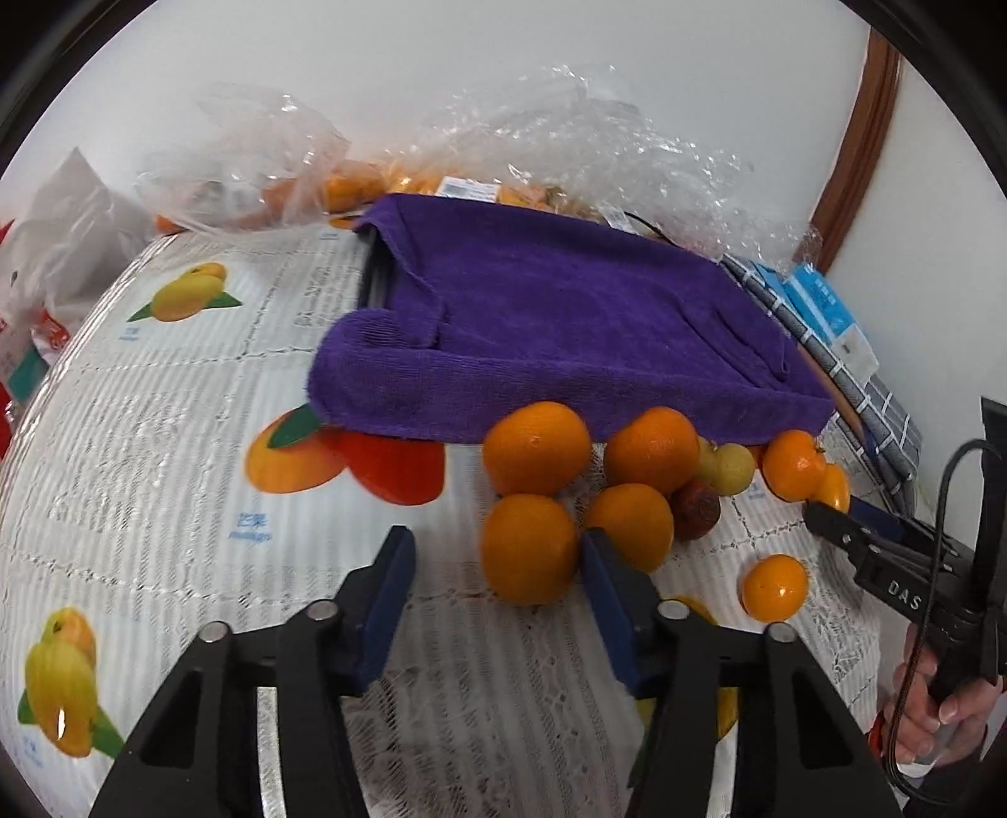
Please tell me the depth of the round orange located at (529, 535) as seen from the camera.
11.0 cm

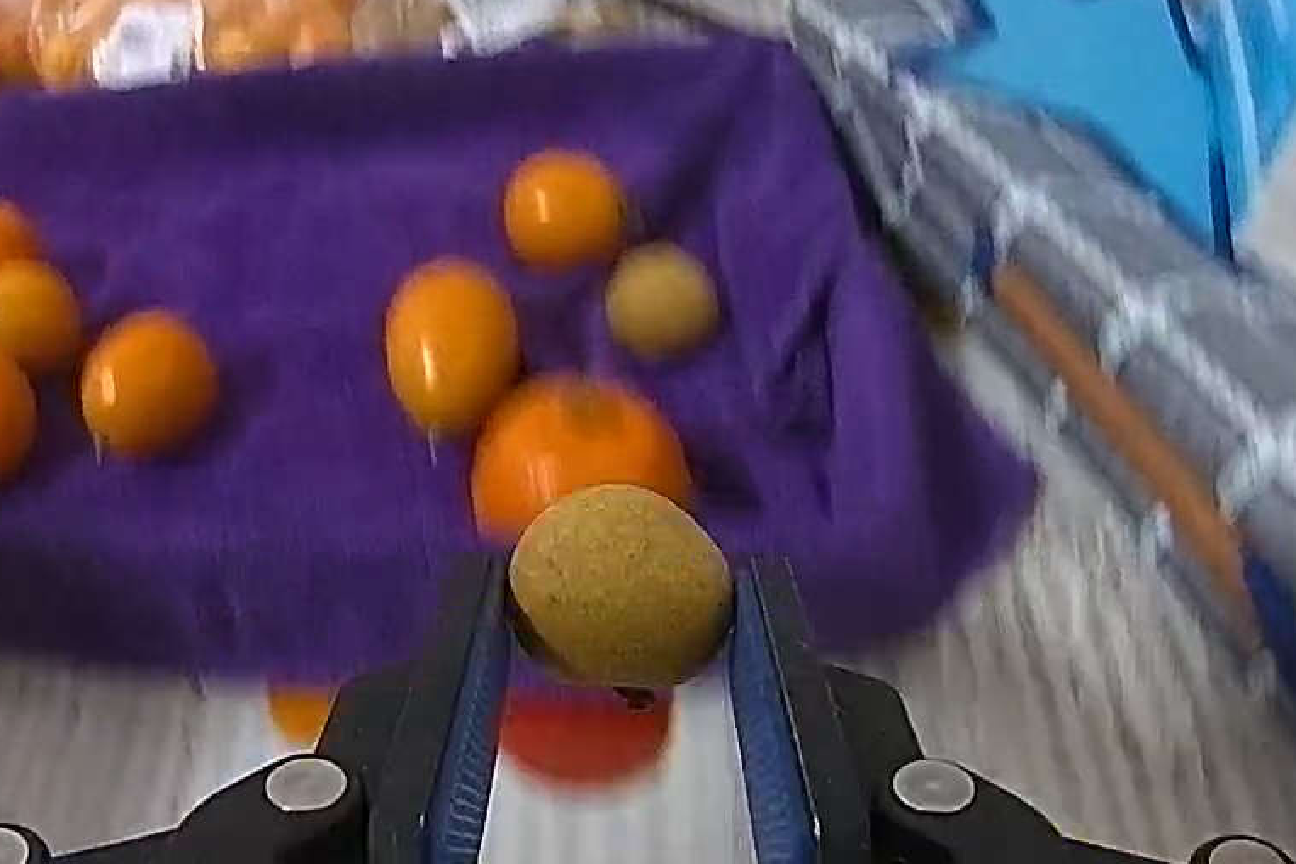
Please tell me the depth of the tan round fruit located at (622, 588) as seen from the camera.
10.9 cm

